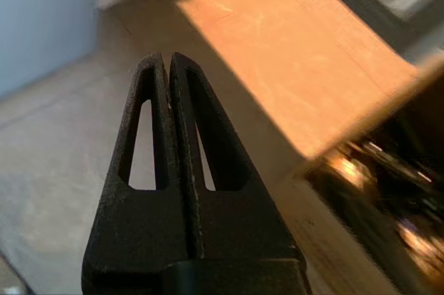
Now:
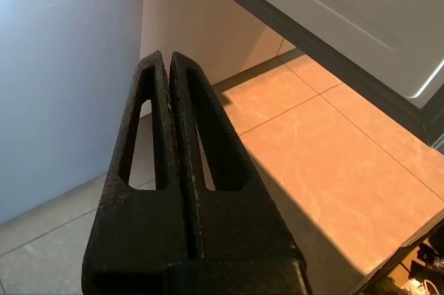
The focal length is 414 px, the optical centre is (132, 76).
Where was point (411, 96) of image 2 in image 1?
[394, 5]
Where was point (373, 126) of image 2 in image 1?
[332, 22]
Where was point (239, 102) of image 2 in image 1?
out of view
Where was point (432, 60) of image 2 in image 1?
out of view
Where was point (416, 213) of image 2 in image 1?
[359, 104]
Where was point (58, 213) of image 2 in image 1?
[19, 105]
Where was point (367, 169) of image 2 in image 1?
[321, 63]
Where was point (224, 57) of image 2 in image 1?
out of view
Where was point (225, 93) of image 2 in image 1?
out of view
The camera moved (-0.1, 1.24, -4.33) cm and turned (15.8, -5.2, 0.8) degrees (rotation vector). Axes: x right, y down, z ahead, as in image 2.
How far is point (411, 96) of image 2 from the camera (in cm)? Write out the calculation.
Match in image 1: (394, 5)
Lens distortion: small
Without the rotation = (394, 5) rotated by (-15.8, 5.2, -0.8) degrees = (447, 115)
Disparity in x = 447 - 411 = 36 px
Pixels from centre = 447 - 132 = 315 px
Depth = (focal length · move right - pixels from centre · move ahead) / disparity = (414 · (-0.1) - 315 · (-4.33)) / 36 = (-41.4 - (-1363.95)) / 36 = 1322.55 / 36 = 36.7 cm
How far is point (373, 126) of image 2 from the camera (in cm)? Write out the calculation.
Match in image 1: (332, 22)
Lens distortion: small
Without the rotation = (332, 22) rotated by (-15.8, 5.2, -0.8) degrees = (381, 134)
Disparity in x = 381 - 373 = 8 px, too small to triangulate
Estimated depth ≈ 139.8 cm
